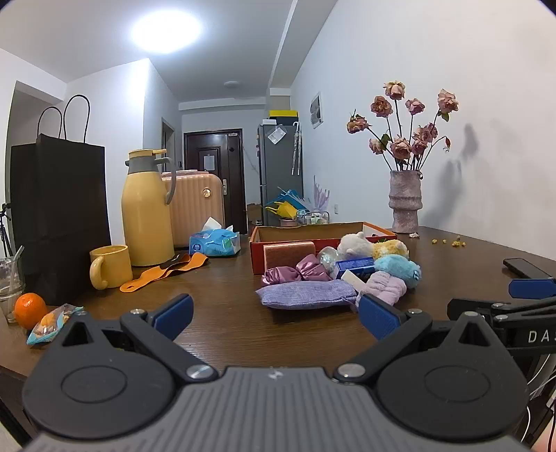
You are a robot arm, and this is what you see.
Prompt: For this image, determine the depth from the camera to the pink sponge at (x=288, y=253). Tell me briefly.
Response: Roughly 497 mm from the viewpoint.

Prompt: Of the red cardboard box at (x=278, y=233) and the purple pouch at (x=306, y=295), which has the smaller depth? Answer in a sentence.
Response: That's the purple pouch.

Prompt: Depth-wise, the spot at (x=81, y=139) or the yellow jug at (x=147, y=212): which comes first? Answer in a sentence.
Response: The closer one is the yellow jug at (x=147, y=212).

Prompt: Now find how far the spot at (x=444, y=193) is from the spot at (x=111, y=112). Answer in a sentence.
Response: That's roughly 3420 mm.

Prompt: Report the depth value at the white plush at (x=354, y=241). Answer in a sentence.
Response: The white plush at (x=354, y=241) sits about 466 mm away.

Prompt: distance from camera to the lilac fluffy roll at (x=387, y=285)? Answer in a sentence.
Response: Its depth is about 365 mm.

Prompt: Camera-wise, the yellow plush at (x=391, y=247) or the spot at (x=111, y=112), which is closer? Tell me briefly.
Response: The yellow plush at (x=391, y=247), it seems.

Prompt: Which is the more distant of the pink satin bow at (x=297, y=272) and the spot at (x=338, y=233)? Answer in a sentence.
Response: The spot at (x=338, y=233) is further away.

